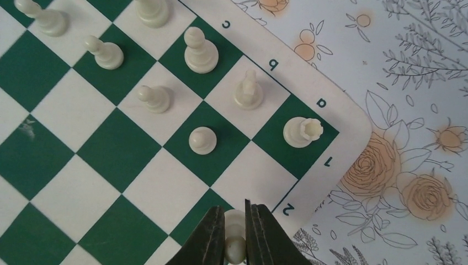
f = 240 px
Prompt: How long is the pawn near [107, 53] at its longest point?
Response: That's around 2.1 cm.

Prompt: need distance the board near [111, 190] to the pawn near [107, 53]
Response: 7.9 cm or so.

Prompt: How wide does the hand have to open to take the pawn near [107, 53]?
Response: I'd say 1.4 cm.

